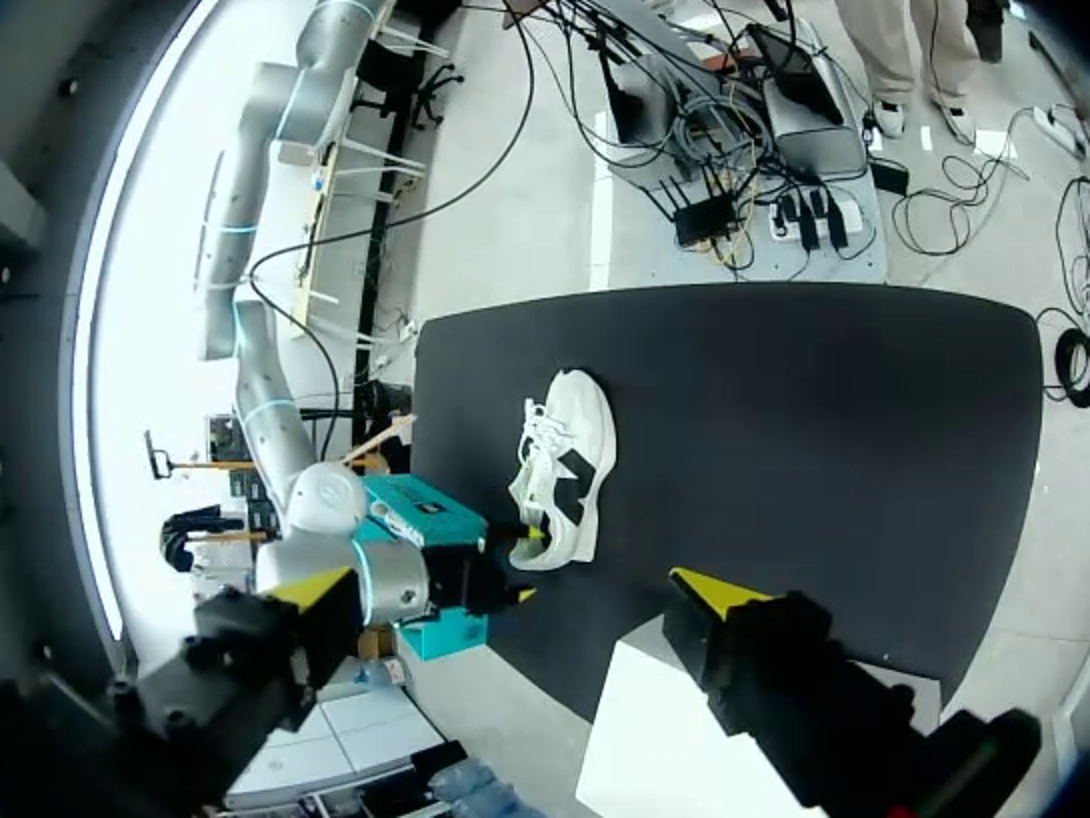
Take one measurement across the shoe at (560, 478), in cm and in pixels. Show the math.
Physical size ≈ 27.9 cm
Endpoints: (543, 570), (581, 373)
Apparent size = √((581 - 543)² + (570 - 373)²) = 201 px
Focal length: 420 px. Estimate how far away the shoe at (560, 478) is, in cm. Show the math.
Depth = focal length · physical size / apparent size = 420 · 27.9 / 201 = 58.3 cm
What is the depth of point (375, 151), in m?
2.546
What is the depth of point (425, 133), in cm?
286.9
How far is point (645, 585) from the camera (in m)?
0.532
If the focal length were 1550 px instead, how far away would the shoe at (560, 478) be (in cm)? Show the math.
Depth = focal length · physical size / apparent size = 1550 · 27.9 / 201 = 215.1 cm
